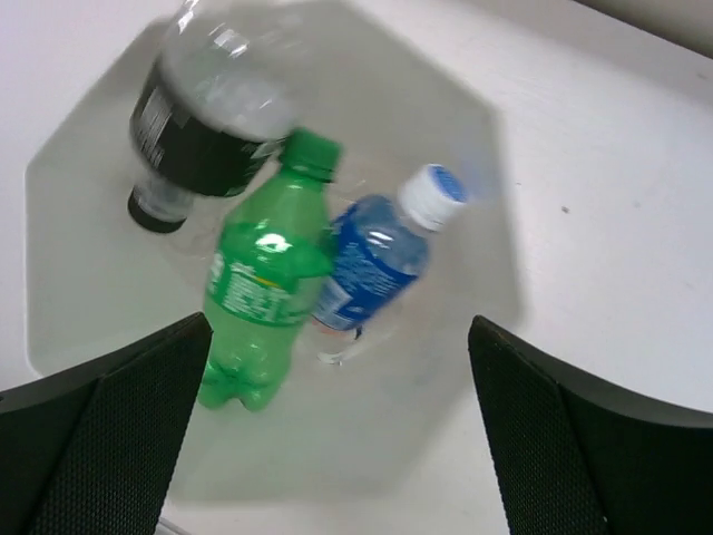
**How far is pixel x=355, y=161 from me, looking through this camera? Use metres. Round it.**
Maybe 0.47 metres.

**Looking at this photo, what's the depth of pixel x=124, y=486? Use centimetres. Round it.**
About 10 centimetres.

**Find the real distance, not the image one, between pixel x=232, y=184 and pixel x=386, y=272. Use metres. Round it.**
Looks like 0.09 metres.

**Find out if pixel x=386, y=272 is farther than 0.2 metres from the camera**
yes

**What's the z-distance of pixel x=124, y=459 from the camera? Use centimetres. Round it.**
Estimated at 10 centimetres.

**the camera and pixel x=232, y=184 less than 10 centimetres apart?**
no

